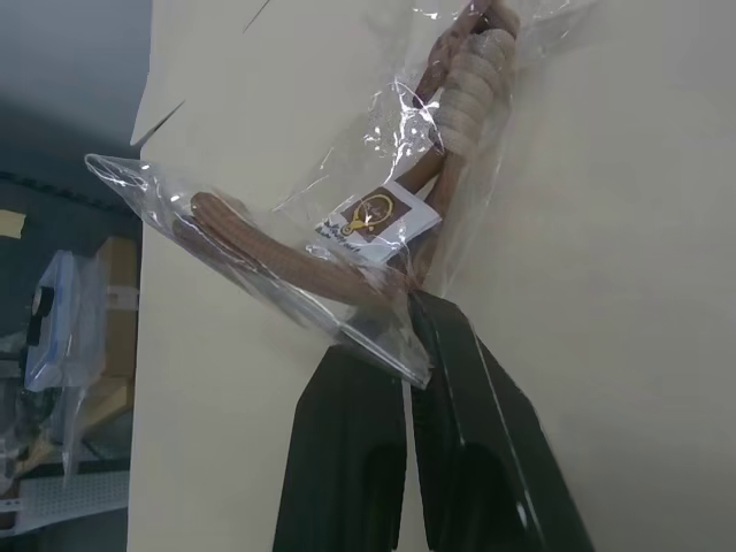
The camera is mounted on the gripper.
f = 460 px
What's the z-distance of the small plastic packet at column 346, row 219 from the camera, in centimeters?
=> The depth is 11.0 centimeters.
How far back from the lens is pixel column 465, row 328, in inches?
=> It's about 3.0 inches away.
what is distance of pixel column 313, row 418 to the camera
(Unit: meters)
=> 0.063 meters from the camera.
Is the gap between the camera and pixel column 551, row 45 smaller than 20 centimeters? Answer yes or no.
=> Yes.
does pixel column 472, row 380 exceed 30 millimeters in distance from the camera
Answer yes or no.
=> Yes.
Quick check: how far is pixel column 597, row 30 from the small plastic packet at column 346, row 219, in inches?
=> It comes to 3.4 inches.
